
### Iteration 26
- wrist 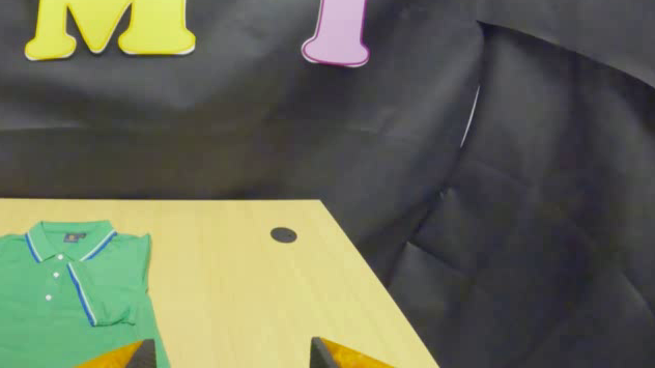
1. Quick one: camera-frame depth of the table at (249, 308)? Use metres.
0.444 m
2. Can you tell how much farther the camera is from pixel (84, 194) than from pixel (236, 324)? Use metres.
0.181 m
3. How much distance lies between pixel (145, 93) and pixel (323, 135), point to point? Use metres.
0.393 m
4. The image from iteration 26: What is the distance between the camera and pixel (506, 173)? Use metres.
0.749 m
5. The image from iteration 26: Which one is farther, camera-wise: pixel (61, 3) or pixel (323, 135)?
pixel (323, 135)

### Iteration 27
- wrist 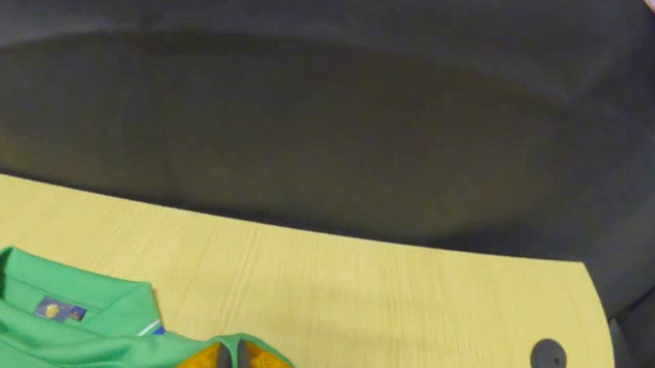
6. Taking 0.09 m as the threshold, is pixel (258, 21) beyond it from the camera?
yes
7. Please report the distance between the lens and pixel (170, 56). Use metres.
0.206 m

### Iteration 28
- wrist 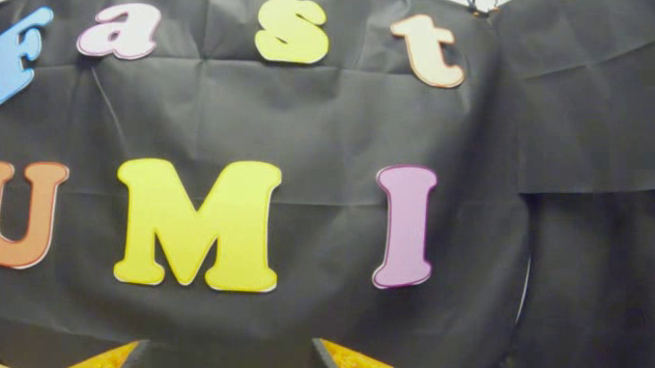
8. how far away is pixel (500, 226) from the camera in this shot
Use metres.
0.787 m
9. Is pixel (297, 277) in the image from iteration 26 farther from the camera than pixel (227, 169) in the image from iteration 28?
no
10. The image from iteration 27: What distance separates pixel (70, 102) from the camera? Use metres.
0.222 m
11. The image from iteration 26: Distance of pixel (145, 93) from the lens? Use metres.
0.551 m
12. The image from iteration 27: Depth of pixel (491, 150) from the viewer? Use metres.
0.253 m
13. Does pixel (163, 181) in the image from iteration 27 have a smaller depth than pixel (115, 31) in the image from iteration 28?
yes
